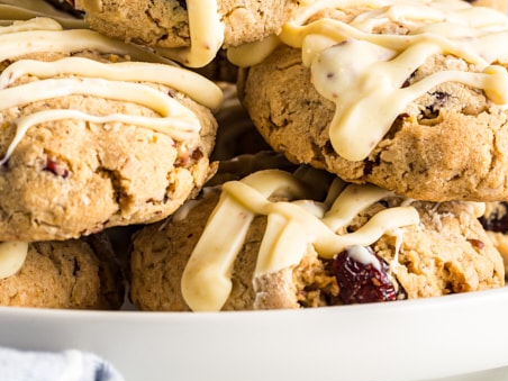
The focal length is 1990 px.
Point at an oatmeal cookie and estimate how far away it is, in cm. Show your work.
Position in the image: (309, 247)
Endpoints: (134, 251), (491, 244)
Span in pixels = √((491 − 134)² + (251 − 244)²) = 357 px
Physical span ≈ 7.2 cm
Depth = focal length × physical span / span in pixels = 1990 × 7.2 / 357 = 40.1 cm
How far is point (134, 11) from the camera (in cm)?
40.4
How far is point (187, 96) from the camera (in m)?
0.41
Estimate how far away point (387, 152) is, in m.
0.40
